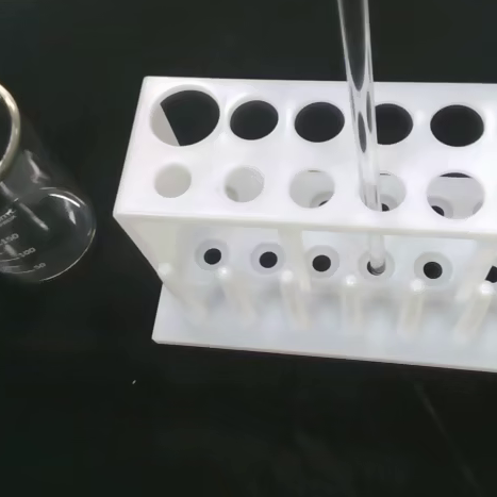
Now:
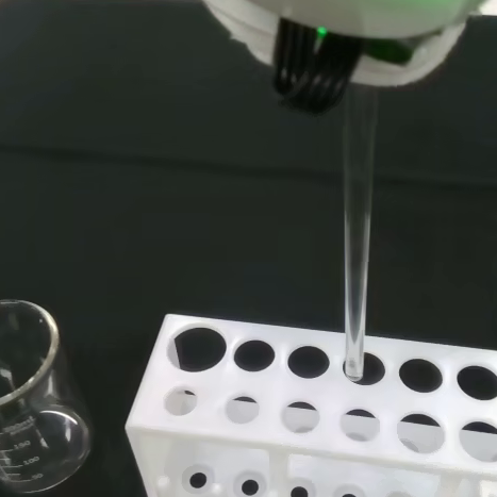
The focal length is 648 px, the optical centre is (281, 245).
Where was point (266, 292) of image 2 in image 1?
[272, 37]
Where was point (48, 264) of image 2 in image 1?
[14, 26]
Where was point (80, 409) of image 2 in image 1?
[74, 189]
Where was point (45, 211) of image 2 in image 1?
out of view
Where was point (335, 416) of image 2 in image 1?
[354, 184]
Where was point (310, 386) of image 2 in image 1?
[322, 152]
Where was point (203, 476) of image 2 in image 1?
[218, 251]
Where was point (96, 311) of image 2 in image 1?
[77, 78]
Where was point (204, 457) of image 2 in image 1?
[216, 232]
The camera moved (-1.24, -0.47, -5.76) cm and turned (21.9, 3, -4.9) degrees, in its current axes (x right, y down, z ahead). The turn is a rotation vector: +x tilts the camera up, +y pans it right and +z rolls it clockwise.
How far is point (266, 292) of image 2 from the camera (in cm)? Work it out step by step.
Match in image 1: (272, 37)
Lens distortion: small
Without the rotation = (272, 37) rotated by (-21.9, -3, 4.9) degrees = (245, 290)
Disparity in x = 245 - 266 = -21 px
Pixels from centre = 245 - 281 = -36 px
Depth = (focal length * move right - pixels from centre * move ahead) / disparity = (648 * (-1.24) - (-36) * (-5.76)) / (-21) = (-803.52 - 207.36) / (-21) = -1010.88 / (-21) = 48.1 cm
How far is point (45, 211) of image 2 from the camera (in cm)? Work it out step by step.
Match in image 1: out of view, so can't triangulate
Estimated depth ≈ 55.2 cm
